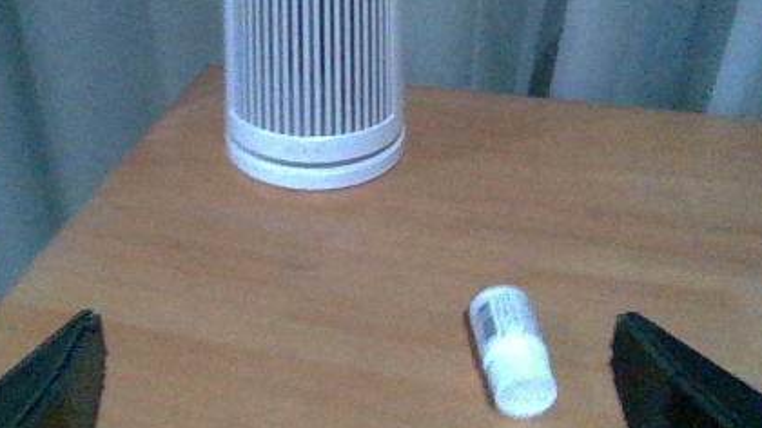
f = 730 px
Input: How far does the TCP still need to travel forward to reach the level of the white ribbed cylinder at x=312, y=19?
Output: 33.4 cm.
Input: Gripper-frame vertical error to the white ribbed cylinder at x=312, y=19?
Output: Down by 6.0 cm.
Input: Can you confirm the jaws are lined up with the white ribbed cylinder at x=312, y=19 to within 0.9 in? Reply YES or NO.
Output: NO.
